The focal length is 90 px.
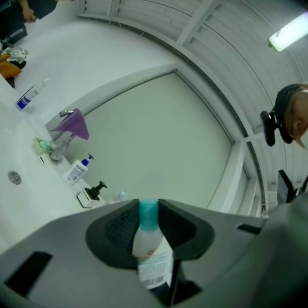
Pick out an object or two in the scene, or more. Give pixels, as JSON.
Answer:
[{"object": "small bottle", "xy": [151, 252]}]

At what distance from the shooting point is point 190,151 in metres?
0.960

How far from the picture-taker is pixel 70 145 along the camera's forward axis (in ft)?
1.805

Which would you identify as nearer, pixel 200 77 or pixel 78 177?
pixel 78 177

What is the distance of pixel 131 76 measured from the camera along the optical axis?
0.701 meters

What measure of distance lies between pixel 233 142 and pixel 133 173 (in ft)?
5.901

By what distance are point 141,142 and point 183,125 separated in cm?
54.9

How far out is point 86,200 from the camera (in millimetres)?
313

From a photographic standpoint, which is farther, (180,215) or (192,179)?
(192,179)

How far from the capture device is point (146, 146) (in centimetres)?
78.2

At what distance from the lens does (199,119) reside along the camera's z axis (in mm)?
1142

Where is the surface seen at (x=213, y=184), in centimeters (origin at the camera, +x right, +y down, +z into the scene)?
(74.9, 38.0, 102.8)

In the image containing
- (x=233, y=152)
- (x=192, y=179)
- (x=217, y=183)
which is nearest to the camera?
(x=192, y=179)

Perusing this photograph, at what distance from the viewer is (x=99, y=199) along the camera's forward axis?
1.264ft

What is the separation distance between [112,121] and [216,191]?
1422 mm

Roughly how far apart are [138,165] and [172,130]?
19.35 inches

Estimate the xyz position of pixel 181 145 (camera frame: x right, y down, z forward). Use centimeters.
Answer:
(28.8, -8.6, 93.2)

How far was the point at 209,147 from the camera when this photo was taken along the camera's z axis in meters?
1.112
